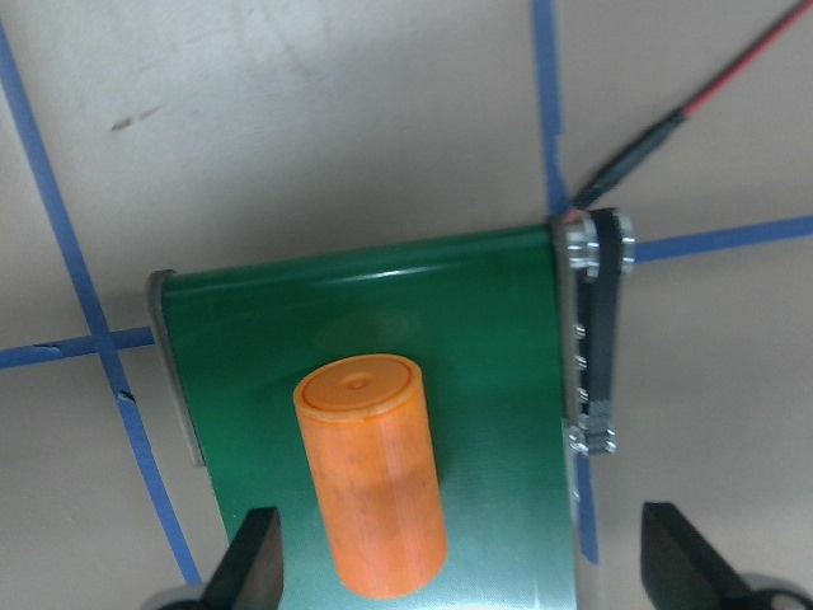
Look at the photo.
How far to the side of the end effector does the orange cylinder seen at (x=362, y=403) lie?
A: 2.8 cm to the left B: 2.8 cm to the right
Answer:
A
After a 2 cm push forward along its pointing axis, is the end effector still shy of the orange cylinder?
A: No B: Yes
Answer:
B
